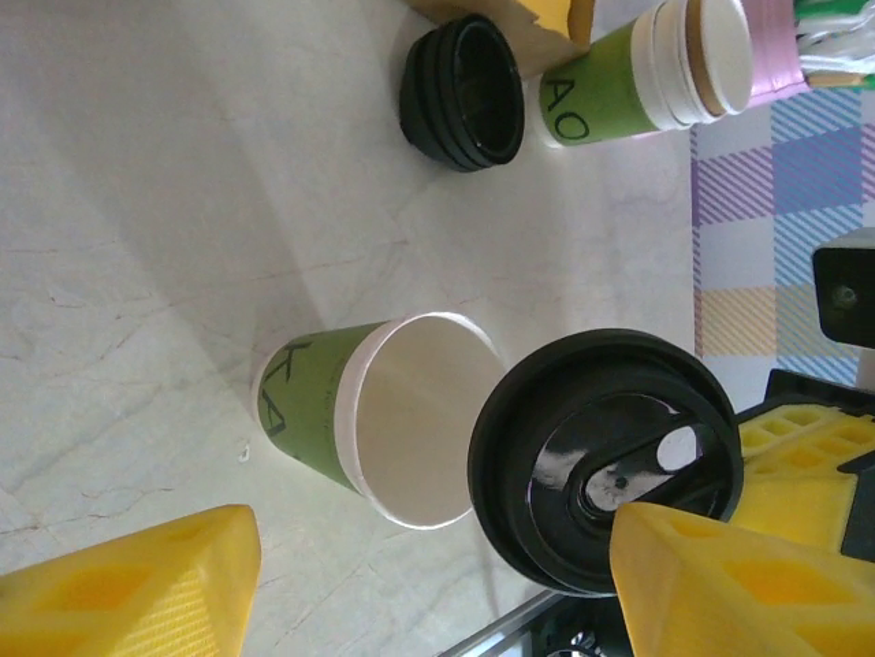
Prompt: If a robot that mixes up left and right were told to grab the one on the right in this view, which of the lid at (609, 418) or the cup would it grab?
Response: the cup

Prompt: Someone faces the lens and wants the cup. Starting from the lid, which way should they reach, their left or right?
Response: right

Prompt: If the lens is focused on the cup, should I tell the photographer to turn the focus farther or nearer to sharpen the lid?
Response: nearer

